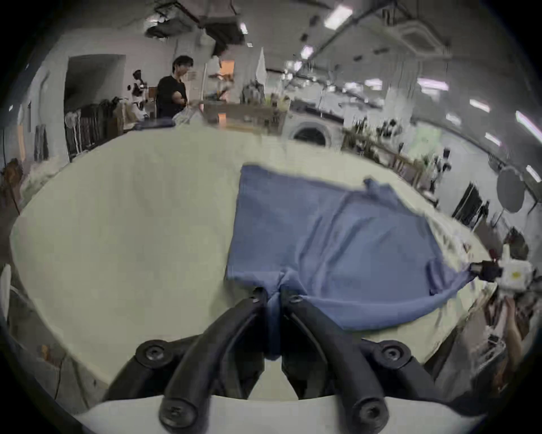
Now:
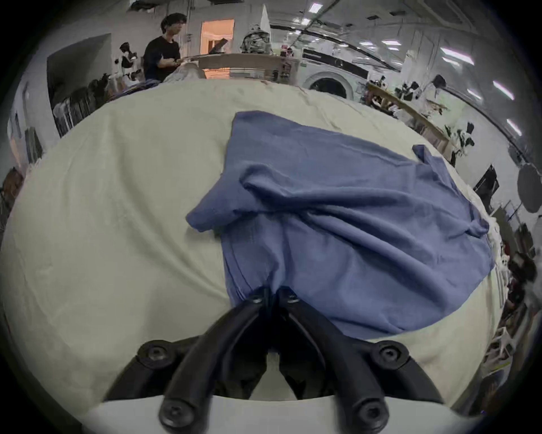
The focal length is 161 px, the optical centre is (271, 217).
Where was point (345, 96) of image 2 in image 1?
[324, 143]
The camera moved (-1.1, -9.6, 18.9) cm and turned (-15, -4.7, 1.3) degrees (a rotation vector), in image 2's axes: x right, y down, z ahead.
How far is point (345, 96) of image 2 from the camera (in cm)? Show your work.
Match in image 1: (324, 143)
Lens distortion: too large to triangulate
Depth ≈ 103.4 cm
